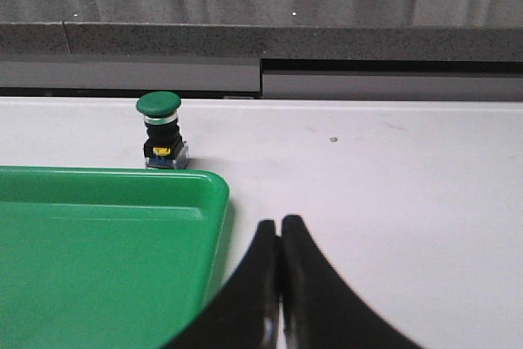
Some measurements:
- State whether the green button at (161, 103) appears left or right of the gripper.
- Left.
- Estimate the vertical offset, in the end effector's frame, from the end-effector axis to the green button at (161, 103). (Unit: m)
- 0.036 m down.
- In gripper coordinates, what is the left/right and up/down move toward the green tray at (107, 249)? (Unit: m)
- 0.133 m left, 0.128 m down.
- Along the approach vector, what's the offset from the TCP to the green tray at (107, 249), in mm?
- 179 mm.
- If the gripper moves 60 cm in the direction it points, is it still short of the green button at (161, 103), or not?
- No.
